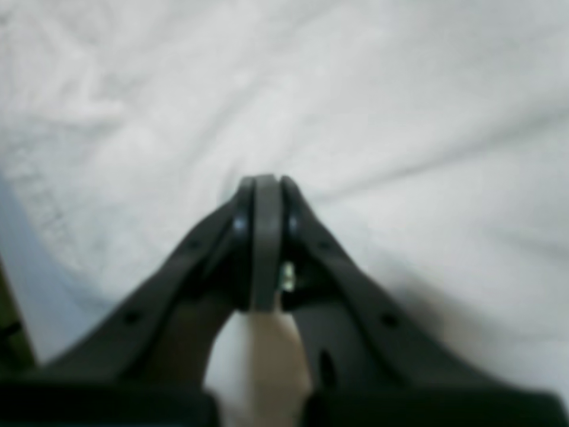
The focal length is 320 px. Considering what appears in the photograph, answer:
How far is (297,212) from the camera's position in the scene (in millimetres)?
99

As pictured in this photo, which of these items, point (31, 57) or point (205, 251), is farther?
point (31, 57)

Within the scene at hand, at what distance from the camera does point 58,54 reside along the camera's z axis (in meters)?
0.130

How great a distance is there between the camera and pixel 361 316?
0.215 feet

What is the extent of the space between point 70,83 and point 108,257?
80mm

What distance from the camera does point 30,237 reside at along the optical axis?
0.547 feet

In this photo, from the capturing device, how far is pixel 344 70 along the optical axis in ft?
0.326

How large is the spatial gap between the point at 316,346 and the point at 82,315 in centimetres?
14.9

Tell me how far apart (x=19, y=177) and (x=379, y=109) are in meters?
0.177

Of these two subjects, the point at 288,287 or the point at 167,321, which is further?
the point at 288,287

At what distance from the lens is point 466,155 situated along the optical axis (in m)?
0.093

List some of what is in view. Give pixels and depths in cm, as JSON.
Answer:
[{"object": "t-shirt", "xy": [408, 119], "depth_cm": 9.6}]

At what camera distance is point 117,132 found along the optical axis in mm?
132

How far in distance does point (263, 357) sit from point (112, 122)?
119 mm

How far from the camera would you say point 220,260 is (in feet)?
0.281

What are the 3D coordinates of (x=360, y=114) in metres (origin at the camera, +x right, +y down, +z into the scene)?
(0.023, -0.030, 0.100)

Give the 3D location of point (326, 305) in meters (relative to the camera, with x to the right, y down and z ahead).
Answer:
(0.010, 0.022, 0.078)

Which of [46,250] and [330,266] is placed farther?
[46,250]
